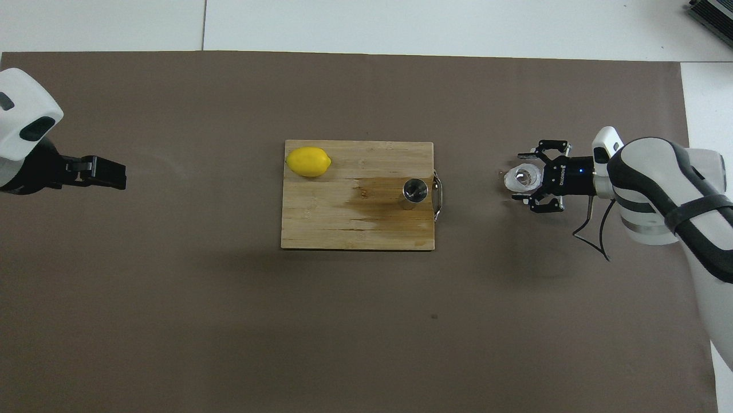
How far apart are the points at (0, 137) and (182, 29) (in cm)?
67.4
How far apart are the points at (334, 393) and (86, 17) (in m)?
1.046
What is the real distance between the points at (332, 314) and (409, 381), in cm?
21.4
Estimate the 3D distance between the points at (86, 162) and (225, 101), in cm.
47.0
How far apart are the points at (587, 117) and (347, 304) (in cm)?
70.5
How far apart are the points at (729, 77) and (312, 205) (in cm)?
102.8
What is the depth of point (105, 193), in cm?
87.7
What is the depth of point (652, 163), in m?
0.546
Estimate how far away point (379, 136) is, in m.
0.901
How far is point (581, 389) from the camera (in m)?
0.830
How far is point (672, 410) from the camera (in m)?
0.826
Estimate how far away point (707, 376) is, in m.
0.841
